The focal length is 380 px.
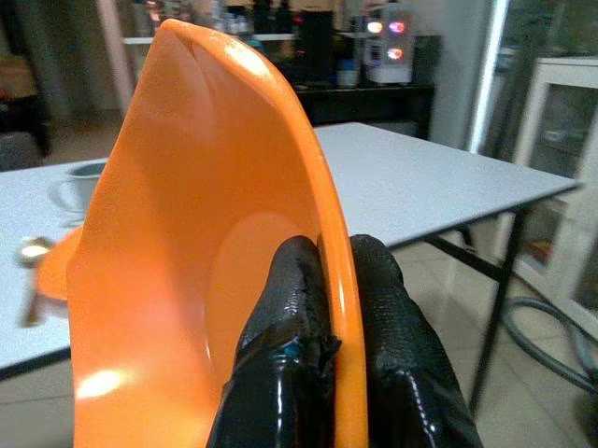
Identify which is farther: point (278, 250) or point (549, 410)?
point (549, 410)

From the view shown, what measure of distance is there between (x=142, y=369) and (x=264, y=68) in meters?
0.161

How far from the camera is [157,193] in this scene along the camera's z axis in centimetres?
17.7

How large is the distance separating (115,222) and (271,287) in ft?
0.473

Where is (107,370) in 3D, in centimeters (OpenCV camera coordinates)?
(-9.2, 7.2, 18.3)

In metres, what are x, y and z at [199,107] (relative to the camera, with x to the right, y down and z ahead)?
(-0.034, -0.038, 0.129)

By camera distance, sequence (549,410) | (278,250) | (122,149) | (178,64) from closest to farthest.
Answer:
(278,250) → (178,64) → (122,149) → (549,410)

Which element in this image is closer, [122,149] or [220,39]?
[220,39]

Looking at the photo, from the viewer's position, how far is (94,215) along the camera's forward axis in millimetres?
183

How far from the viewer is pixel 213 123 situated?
12.9cm

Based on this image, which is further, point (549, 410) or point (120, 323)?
point (549, 410)

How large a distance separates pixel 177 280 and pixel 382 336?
148 mm

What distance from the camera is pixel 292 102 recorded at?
7.6 cm

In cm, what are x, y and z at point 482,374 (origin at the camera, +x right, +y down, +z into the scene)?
(41.1, 34.4, 85.3)

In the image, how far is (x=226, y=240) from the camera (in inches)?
6.67

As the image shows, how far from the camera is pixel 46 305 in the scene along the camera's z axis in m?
0.368

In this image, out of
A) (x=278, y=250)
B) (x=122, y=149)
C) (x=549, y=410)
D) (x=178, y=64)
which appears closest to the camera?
(x=278, y=250)

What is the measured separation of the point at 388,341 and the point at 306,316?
14mm

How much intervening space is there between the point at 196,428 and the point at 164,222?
0.312 ft

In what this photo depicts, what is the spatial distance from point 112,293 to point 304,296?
0.522ft

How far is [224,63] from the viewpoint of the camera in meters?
0.091

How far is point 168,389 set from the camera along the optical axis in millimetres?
180

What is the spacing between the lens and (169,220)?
0.182m
